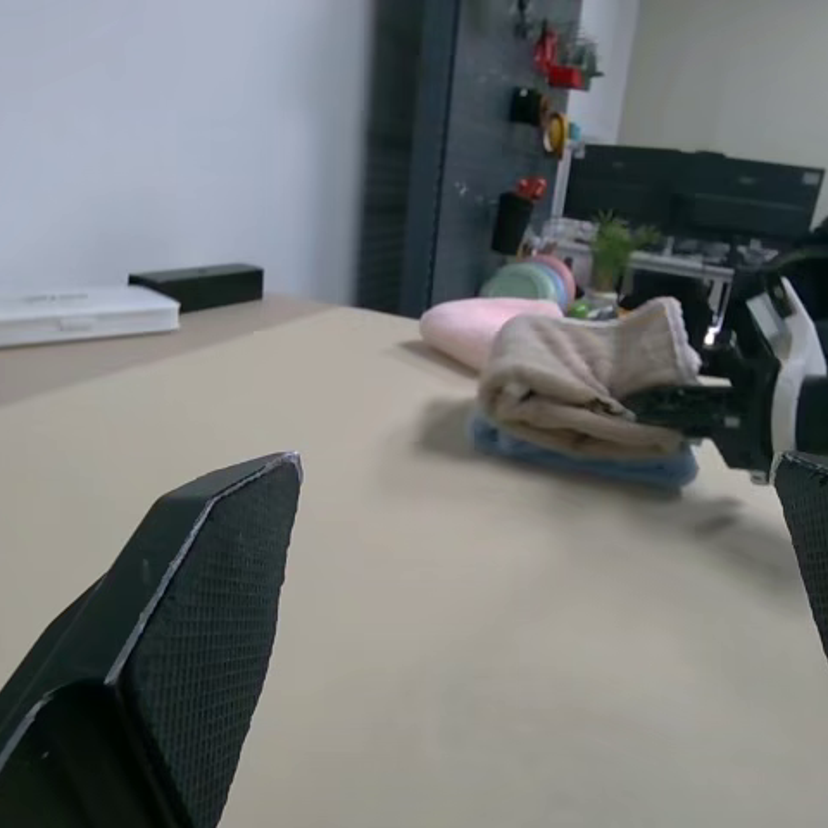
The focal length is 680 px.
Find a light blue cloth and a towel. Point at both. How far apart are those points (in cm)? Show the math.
Light blue cloth: pixel (671, 473), depth ≈ 43.3 cm
Towel: pixel (556, 375), depth ≈ 44.4 cm
Offset across the image ≈ 9.6 cm
Depth offset = 44.4 − 43.3 = 1.1 cm
Total distance = √(offset across the image² + depth offset²) = √(9.6² + 1.1²) = 9.7 cm
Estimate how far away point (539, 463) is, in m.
0.449
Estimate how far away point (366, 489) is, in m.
0.382
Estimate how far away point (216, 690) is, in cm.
7.2
